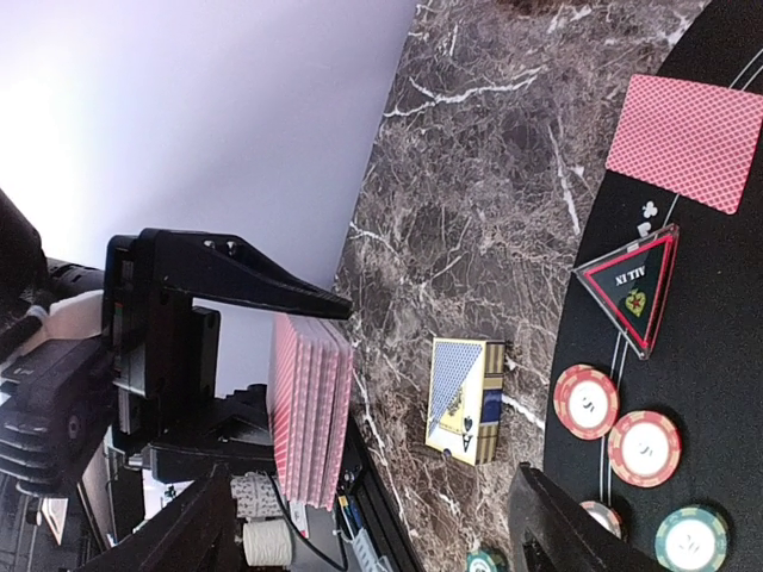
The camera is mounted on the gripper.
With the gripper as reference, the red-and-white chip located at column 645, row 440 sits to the right.
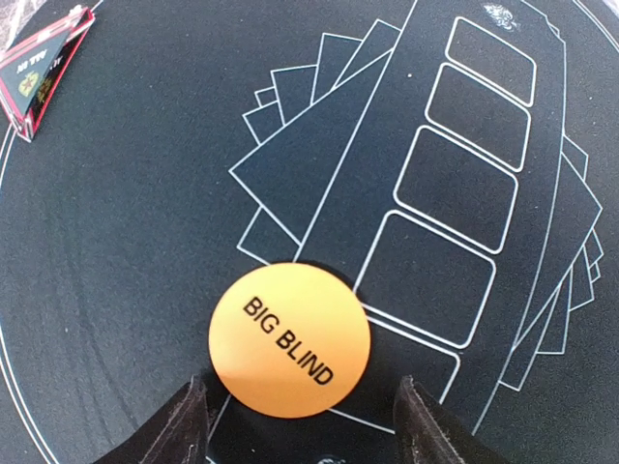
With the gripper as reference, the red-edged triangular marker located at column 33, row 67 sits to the left.
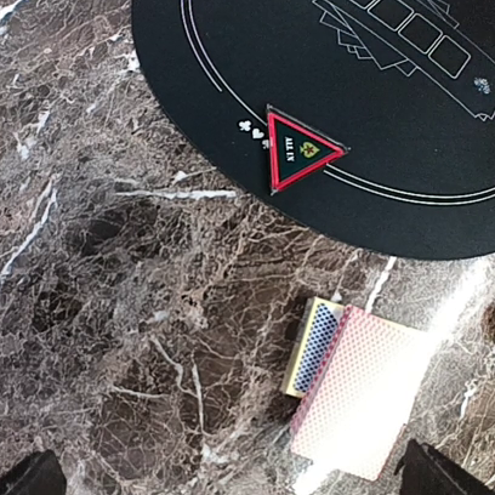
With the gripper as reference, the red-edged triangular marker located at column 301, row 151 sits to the right.
